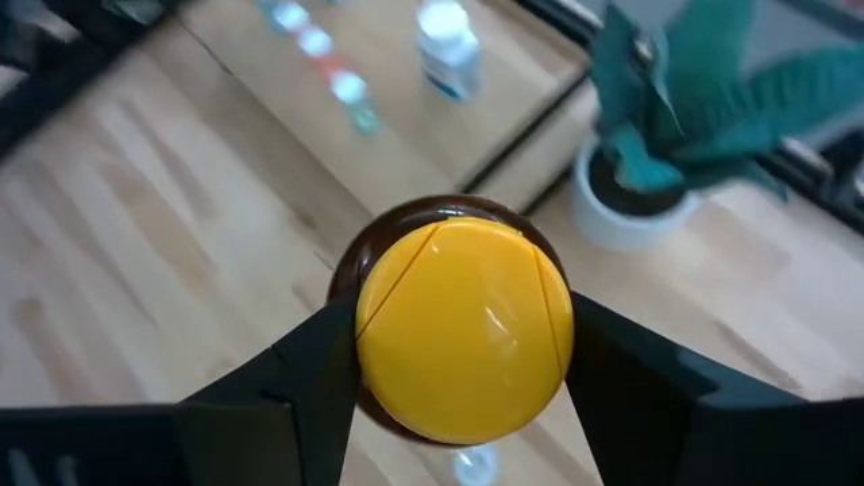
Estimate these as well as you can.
At a constant speed, which of the yellow cap seen at (466, 311) or the white cap seen at (313, 39) would the camera reach later if heading straight for it? the white cap
As the camera sees it, on which side, right or left, is the yellow cap seen at (466, 311) free to be touched without a sideways swipe also catching the white cap seen at (313, 39)? right
If a divider were set up midway between the white cap seen at (313, 39) and the yellow cap seen at (466, 311), which compartment would the yellow cap seen at (466, 311) end up in, from the camera's view: right or left? right
